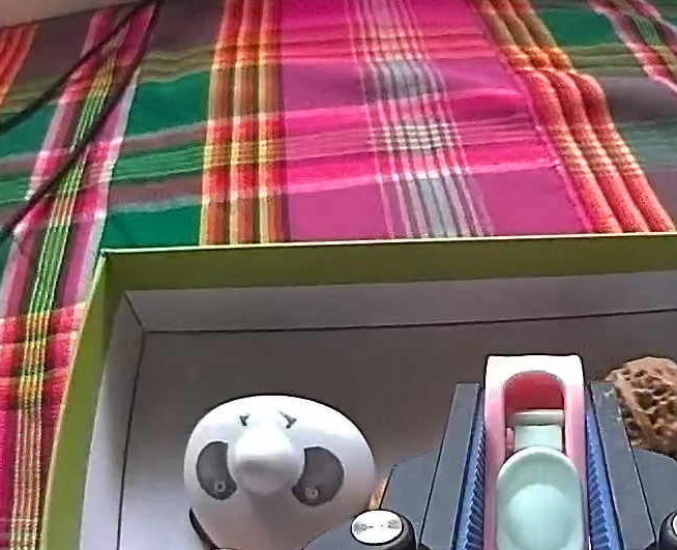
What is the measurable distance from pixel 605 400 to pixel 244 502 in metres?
0.08

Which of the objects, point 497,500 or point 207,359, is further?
point 207,359

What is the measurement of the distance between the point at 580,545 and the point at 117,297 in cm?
12.5

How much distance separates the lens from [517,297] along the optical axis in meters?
0.17

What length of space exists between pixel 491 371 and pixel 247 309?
7.8 centimetres

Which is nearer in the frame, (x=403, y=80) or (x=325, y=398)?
(x=325, y=398)

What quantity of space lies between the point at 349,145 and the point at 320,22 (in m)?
0.09

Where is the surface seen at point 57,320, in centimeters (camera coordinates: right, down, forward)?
(-9.1, 1.5, 19.0)

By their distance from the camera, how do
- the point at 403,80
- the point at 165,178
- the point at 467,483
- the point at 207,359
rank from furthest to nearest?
the point at 403,80 → the point at 165,178 → the point at 207,359 → the point at 467,483

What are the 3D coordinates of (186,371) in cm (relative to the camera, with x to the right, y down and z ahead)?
(-4.3, 2.6, 17.4)

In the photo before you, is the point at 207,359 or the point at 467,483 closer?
the point at 467,483

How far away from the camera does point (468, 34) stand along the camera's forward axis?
0.911ft

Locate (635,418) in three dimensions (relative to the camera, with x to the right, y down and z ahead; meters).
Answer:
(0.065, 0.034, 0.130)

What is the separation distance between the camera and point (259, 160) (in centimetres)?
22.6

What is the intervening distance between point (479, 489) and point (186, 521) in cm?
8.7

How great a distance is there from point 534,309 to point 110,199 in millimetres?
151

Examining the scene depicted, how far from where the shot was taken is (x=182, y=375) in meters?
0.17

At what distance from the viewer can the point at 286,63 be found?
26.4 centimetres

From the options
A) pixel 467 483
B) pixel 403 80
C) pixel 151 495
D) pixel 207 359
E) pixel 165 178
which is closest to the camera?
pixel 467 483

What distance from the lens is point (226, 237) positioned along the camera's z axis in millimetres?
205

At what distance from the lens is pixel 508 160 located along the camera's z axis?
221mm

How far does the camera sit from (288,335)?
0.18m

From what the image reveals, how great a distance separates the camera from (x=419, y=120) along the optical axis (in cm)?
23.7
